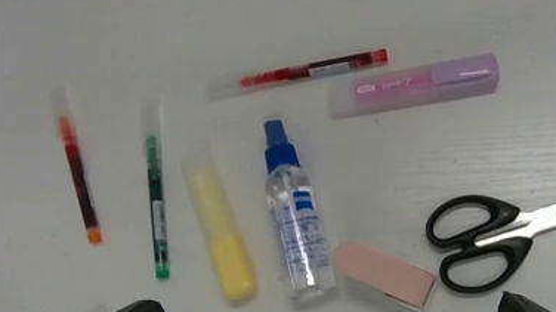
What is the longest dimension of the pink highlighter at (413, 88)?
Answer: 0.121 meters end to end.
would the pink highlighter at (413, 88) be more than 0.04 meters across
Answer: no
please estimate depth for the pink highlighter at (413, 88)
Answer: Estimated at 0.404 meters.
